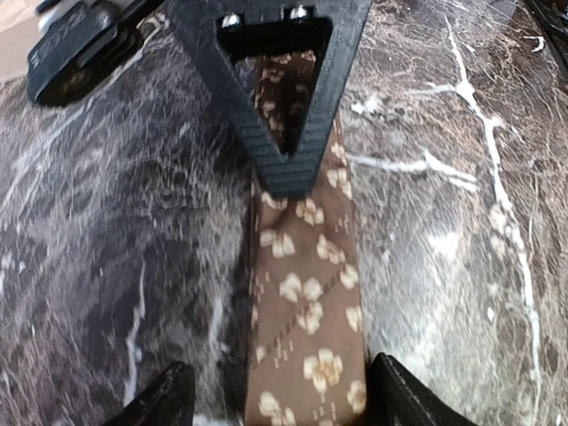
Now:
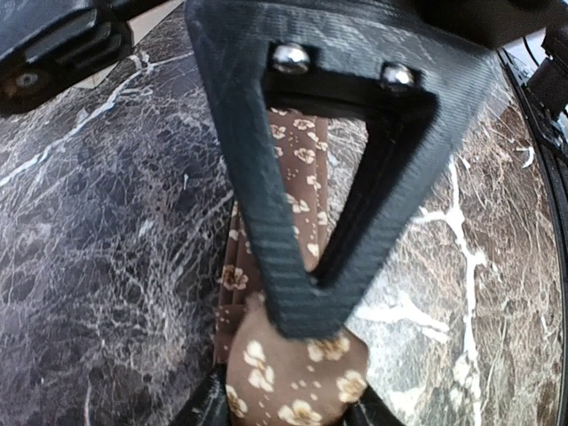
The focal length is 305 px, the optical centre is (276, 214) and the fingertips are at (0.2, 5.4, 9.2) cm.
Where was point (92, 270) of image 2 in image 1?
[142, 171]
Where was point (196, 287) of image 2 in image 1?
[232, 162]
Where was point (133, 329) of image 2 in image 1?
[181, 207]
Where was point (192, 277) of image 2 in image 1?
[228, 156]
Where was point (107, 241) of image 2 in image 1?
[153, 147]
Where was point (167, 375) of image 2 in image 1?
[213, 240]
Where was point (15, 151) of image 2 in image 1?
[62, 111]
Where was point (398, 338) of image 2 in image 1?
[426, 186]
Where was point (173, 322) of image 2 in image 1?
[215, 194]
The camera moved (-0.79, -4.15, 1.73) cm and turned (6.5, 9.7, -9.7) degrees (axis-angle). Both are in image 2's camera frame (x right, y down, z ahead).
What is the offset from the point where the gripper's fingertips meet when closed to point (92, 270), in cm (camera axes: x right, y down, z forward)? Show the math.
In image 1: (142, 171)
Lens distortion: too large to triangulate
Estimated depth ≈ 10.9 cm
Right of the camera ≈ -7.6 cm
Down from the camera ≈ 2.3 cm
Offset = (right, down, depth) − fingertips = (-7.6, 2.3, 10.9) − (0.2, 5.4, 9.2) = (-7.8, -3.1, 1.7) cm
Is that point where the fingertips would close? no
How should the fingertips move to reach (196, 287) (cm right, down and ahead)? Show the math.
In image 1: (232, 162)
Lens distortion: small
Without the rotation = (232, 162) rotated by (-6.5, -9.7, 9.7) degrees = (186, 184)
Shift in y = 184 − 287 = -103 px
Pixels from centre = 184 − 214 = -30 px
Depth = (focal length × move down − pixels from centre × move ahead) ÷ shift = (305 × (-4.15) − (-30) × 1.73) ÷ (-103) = (-1265.75 − (-51.9)) ÷ (-103) = -1213.85 ÷ (-103) = 11.8 cm
Right of the camera = (x − centre x) × depth ÷ focal length = (196 − 276) × 11.8 ÷ 305 = -3.1 cm
Down from the camera = (y − centre y) × depth ÷ focal length = (287 − 214) × 11.8 ÷ 305 = 2.8 cm
Offset = (right, down, depth) − fingertips = (-3.1, 2.8, 11.8) − (0.2, 5.4, 9.2) = (-3.3, -2.6, 2.6) cm
Is that point where the fingertips would close? no
